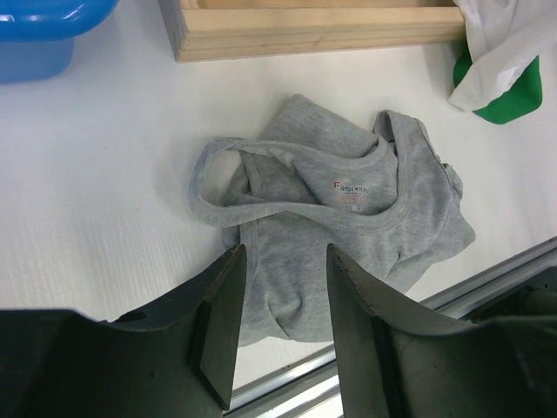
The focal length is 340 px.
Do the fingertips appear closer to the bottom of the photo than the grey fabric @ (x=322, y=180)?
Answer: Yes
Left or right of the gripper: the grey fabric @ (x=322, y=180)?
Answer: Right
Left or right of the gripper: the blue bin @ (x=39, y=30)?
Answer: Left
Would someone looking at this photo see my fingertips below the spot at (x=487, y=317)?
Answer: No
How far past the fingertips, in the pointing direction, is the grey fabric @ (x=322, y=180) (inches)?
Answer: 4.6 in
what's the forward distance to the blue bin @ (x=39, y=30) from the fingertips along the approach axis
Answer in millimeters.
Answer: 62 mm
